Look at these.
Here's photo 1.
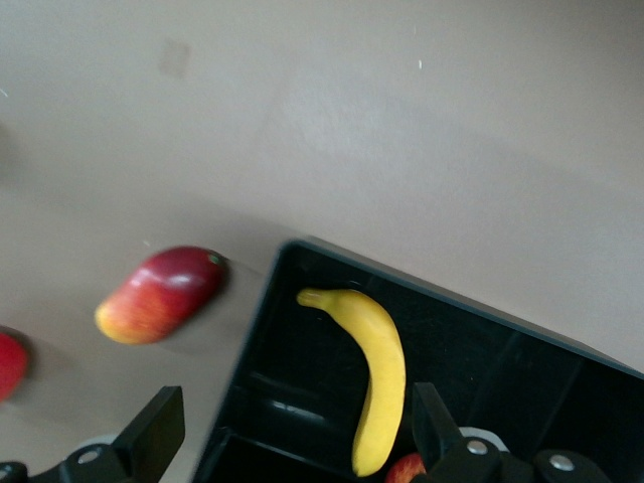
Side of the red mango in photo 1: left.
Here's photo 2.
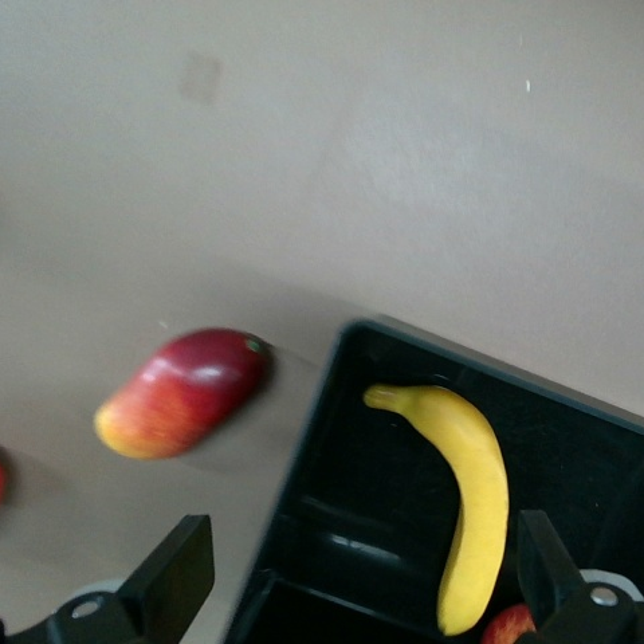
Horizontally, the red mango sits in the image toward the left.
